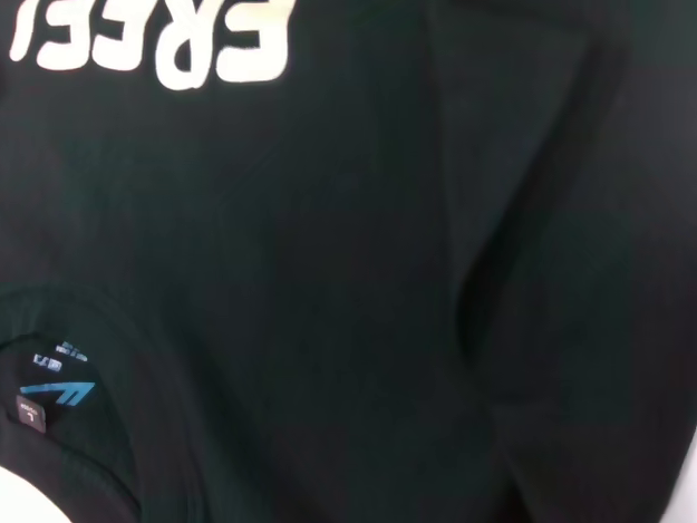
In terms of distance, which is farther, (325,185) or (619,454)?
(325,185)

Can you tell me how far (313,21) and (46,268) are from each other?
167 millimetres

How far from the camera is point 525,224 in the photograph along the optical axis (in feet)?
0.697

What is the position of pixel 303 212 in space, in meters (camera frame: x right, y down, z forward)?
(-0.017, -0.018, 0.254)

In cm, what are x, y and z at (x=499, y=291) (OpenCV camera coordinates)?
(4.8, 1.0, 21.4)

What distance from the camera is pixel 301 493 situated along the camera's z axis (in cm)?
23.4

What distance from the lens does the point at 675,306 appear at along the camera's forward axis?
0.626 feet

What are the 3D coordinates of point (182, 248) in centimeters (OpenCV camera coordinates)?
(-6.9, -0.6, 28.0)

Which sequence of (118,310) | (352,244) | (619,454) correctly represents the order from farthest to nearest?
(118,310) → (352,244) → (619,454)

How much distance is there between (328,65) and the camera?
10.20 inches

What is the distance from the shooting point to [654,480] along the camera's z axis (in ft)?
0.615

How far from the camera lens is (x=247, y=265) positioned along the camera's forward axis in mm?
263

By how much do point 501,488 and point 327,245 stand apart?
0.332ft

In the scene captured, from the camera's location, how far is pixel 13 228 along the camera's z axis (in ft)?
1.094

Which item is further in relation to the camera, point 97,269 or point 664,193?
point 97,269

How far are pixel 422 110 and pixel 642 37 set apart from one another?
0.235 feet

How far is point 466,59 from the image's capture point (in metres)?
0.231

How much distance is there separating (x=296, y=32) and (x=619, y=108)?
0.129 m

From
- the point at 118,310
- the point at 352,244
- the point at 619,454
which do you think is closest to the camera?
the point at 619,454

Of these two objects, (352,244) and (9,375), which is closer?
(352,244)

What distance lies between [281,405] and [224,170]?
0.098 metres

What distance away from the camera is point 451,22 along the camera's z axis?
0.236m

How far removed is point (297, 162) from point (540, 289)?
0.343 feet
